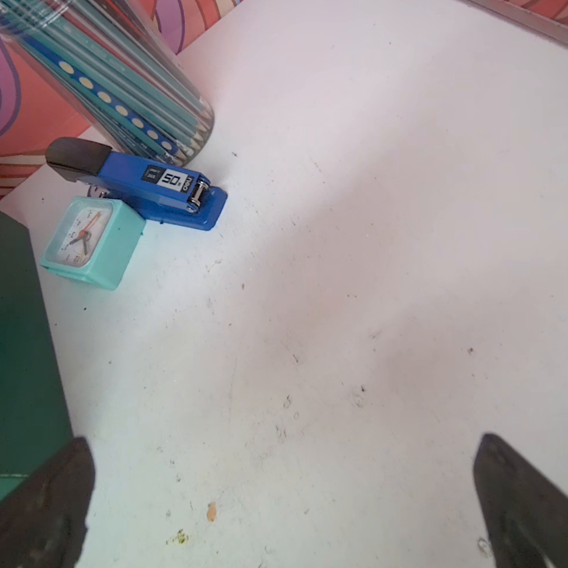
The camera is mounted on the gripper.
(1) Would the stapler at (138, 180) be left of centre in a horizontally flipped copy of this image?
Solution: no
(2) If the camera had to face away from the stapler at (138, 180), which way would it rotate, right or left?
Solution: right
